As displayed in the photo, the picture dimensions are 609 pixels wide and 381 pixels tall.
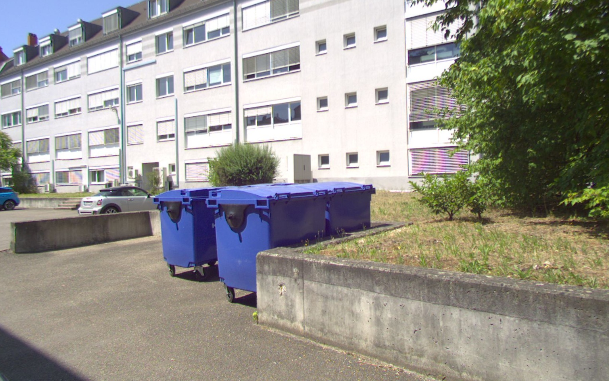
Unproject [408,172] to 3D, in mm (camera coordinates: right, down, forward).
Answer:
(5023, -863, 19123)

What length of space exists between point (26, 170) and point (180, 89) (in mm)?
22340

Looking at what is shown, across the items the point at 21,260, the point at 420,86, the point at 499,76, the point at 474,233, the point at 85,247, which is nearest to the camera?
the point at 474,233

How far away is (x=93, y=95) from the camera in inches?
1279

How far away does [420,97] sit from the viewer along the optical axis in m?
18.7

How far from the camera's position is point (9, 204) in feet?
82.6

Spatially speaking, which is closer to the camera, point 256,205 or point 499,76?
point 256,205

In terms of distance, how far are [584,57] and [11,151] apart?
142 ft

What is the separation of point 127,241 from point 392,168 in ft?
43.5

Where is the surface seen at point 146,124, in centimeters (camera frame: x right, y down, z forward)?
(-1165, -476, 2897)

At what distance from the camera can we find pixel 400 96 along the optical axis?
1916 centimetres

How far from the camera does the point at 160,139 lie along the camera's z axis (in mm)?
28896

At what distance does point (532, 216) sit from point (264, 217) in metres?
4.38

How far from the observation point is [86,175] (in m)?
33.0

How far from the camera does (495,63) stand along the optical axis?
5033 millimetres

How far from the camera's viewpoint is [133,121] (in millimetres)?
29705

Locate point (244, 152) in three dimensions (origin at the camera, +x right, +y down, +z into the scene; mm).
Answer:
(-2798, -1715, 18409)

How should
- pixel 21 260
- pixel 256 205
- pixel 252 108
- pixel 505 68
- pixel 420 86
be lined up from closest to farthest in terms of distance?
pixel 256 205, pixel 505 68, pixel 21 260, pixel 420 86, pixel 252 108

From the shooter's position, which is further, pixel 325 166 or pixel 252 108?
pixel 252 108

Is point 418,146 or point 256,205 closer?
point 256,205

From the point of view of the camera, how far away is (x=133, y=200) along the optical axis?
1577 centimetres

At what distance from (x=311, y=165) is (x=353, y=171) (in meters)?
5.29

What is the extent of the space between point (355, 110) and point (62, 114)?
28524mm
